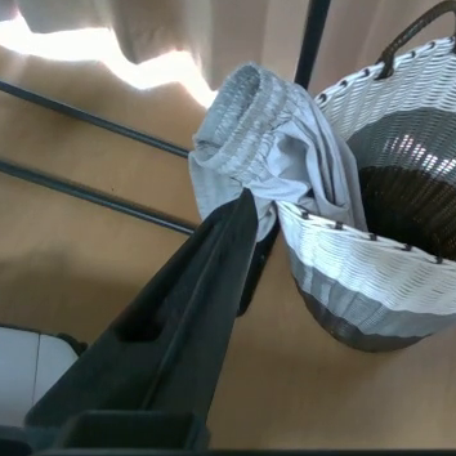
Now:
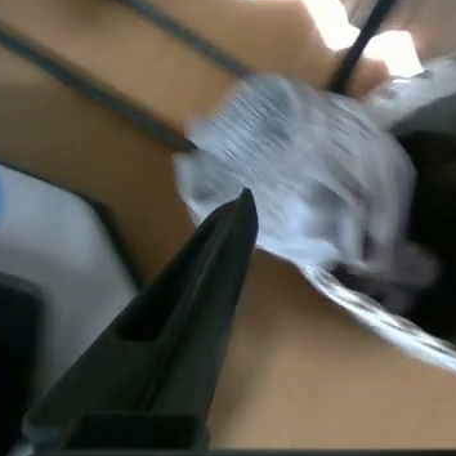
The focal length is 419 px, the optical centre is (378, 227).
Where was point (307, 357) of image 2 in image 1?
[313, 386]
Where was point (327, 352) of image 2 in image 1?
[331, 378]
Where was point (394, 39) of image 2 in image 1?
hidden
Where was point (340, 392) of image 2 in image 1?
[352, 415]
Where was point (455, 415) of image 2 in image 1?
out of view
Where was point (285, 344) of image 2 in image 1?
[290, 378]
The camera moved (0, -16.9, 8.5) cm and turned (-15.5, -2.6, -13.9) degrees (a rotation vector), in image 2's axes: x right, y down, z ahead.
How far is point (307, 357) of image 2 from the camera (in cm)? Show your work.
Match in image 1: (313, 386)
Lens distortion: small
Corrected for the turn = (313, 386) rotated by (15.5, 2.6, 13.9) degrees = (315, 250)
Shift in y = 250 − 357 = -107 px
Pixels from centre = 250 − 227 = 23 px
Depth = (focal length × move down − pixels from centre × move ahead) ÷ shift = (419 × (-16.9) − 23 × 8.5) ÷ (-107) = (-7081.1 − 195.5) ÷ (-107) = -7276.6 ÷ (-107) = 68.0 cm
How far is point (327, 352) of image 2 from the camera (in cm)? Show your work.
Match in image 1: (331, 378)
Lens distortion: small
Corrected for the turn = (331, 378) rotated by (15.5, 2.6, 13.9) degrees = (332, 247)
Shift in y = 247 − 352 = -105 px
Pixels from centre = 247 − 227 = 20 px
Depth = (focal length × move down − pixels from centre × move ahead) ÷ shift = (419 × (-16.9) − 20 × 8.5) ÷ (-105) = (-7081.1 − 170) ÷ (-105) = -7251.1 ÷ (-105) = 69.1 cm
